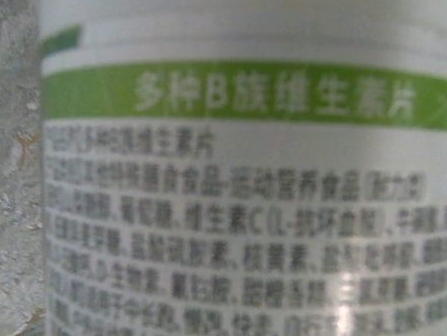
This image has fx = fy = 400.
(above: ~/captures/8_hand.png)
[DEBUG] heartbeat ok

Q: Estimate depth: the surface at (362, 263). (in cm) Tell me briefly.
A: About 4.0 cm from the camera.
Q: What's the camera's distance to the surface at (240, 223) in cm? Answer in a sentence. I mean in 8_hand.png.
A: It's about 3.9 cm away.
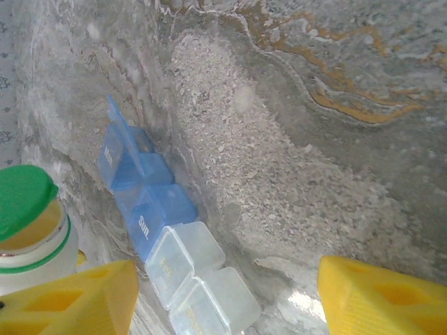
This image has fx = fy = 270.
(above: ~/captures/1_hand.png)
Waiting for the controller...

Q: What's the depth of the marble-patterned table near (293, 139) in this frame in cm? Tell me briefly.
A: 10.7 cm, roughly.
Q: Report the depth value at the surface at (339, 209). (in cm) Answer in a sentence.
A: That's 9.5 cm.
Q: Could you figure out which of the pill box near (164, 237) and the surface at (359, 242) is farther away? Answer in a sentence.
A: The pill box near (164, 237) sits farther back.
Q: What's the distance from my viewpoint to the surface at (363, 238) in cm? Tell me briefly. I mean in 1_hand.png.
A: Approximately 9.0 cm.
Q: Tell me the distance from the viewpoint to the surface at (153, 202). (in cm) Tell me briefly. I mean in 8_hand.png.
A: Roughly 4.1 cm.
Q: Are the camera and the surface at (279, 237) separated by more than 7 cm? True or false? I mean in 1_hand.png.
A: true
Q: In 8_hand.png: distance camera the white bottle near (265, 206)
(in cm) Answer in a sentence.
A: That's 3.9 cm.
